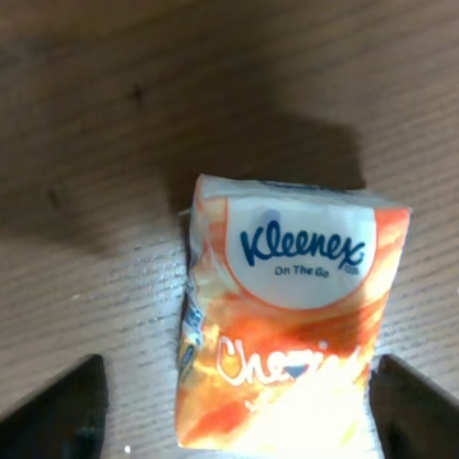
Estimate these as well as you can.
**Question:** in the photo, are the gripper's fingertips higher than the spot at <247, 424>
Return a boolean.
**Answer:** True

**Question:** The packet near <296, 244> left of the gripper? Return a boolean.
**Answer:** False

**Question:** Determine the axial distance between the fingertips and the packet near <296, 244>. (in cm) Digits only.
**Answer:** 1.0

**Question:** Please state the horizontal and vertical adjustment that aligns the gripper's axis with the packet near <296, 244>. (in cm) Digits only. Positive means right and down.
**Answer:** (1.4, -2.9)

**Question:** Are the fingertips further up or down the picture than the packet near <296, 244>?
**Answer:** Down

